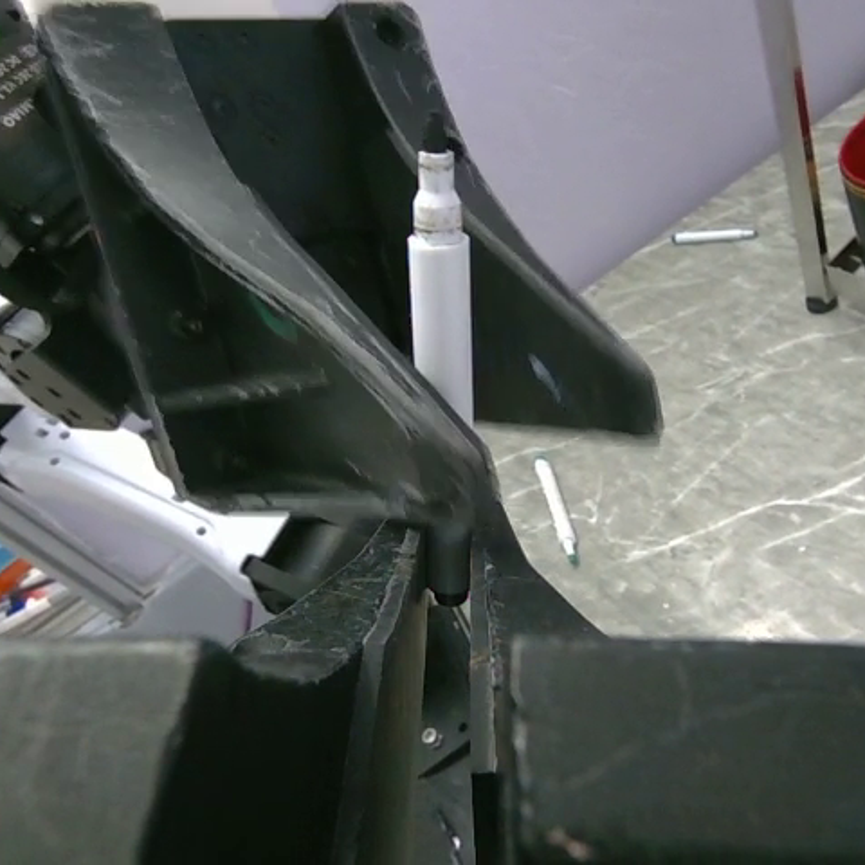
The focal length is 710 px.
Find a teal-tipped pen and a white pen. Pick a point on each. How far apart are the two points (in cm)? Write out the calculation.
Teal-tipped pen: pixel (555, 512), depth: about 54.0 cm
White pen: pixel (440, 298), depth: about 11.0 cm
Offset across the image: about 10.6 cm
Depth offset = 54.0 - 11.0 = 43.0 cm
Distance = sqrt(offset across the image^2 + depth offset^2) = sqrt(10.6^2 + 43.0^2) = 44.3 cm
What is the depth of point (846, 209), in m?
0.625
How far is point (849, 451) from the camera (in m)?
0.461
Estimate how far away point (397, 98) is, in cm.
15.7
